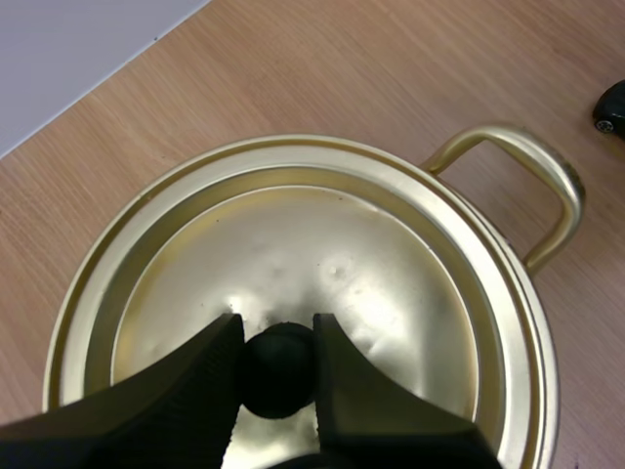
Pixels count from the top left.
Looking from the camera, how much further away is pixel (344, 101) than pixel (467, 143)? 103 millimetres
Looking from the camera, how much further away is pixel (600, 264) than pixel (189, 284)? 49 millimetres
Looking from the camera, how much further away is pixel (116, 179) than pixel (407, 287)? 98 millimetres
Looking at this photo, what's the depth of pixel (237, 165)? 152 millimetres
